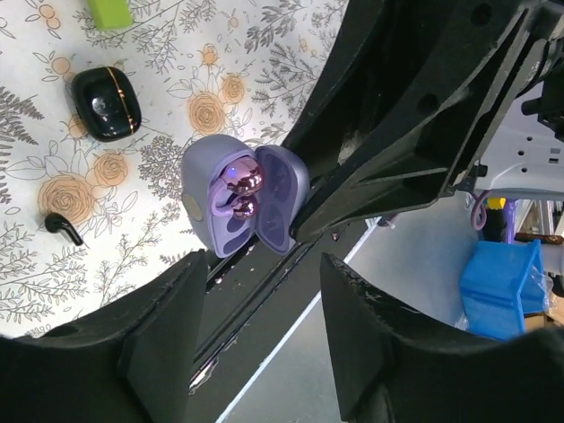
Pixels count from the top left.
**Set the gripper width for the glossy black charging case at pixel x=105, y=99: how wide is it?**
1.7 inches

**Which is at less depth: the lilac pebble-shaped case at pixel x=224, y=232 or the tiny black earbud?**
The lilac pebble-shaped case

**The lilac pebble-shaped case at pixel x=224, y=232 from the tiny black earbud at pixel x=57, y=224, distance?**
6.3 inches

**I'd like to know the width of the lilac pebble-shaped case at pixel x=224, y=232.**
2.2 inches

